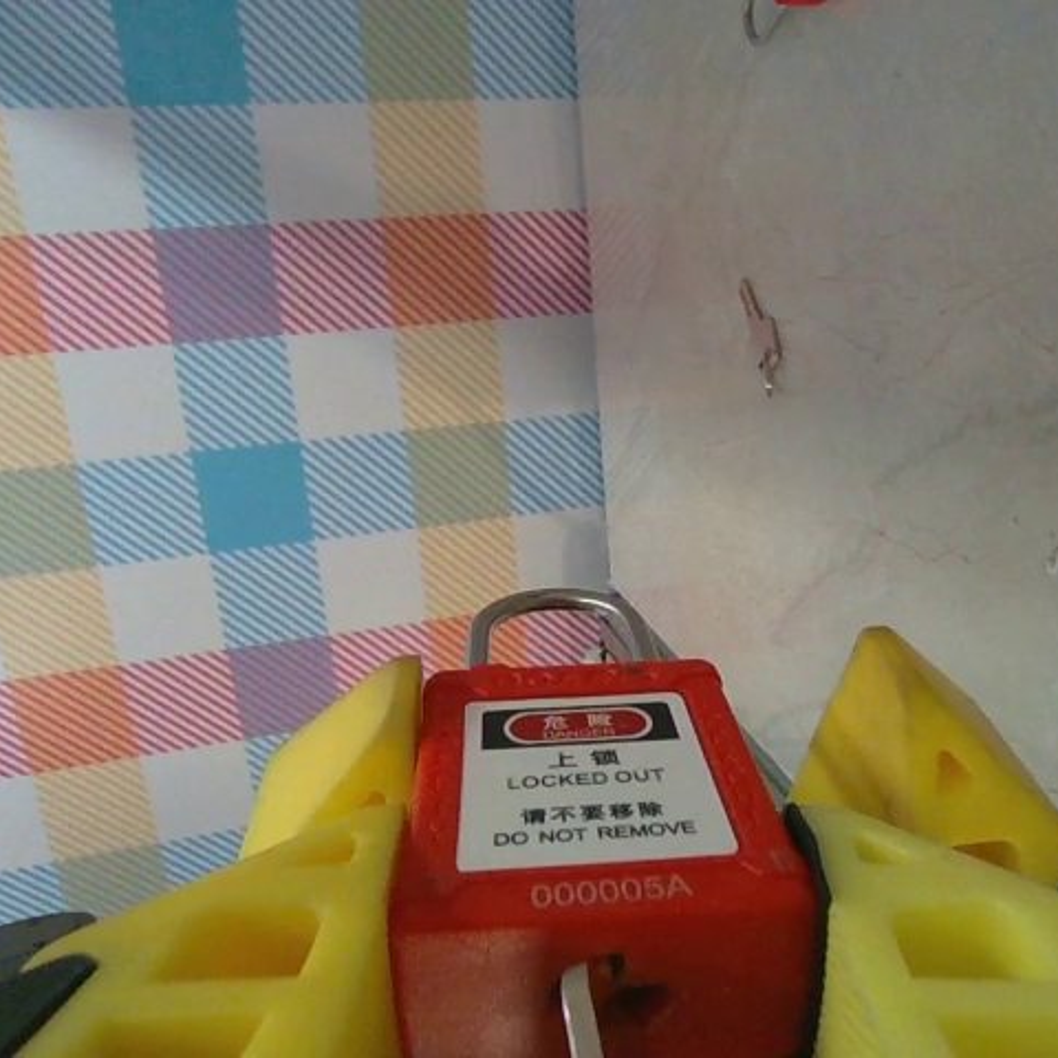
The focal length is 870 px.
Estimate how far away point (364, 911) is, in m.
0.073
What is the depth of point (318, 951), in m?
0.067
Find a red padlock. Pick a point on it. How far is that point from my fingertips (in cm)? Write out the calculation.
Where the fingertips would meet: at (600, 858), depth: about 9.3 cm
Red padlock: at (598, 827), depth: about 8.4 cm
Ahead = object depth - fingertip depth = 8.4 - 9.3 = -0.9 cm
Right of the fingertips: about 0.0 cm
Down from the fingertips: about -0.6 cm
Straight-line distance = sqrt(ahead^2 + right^2 + down^2) = sqrt((-0.9)^2 + 0.0^2 + (-0.6)^2) = 1.1 cm
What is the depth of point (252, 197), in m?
0.673
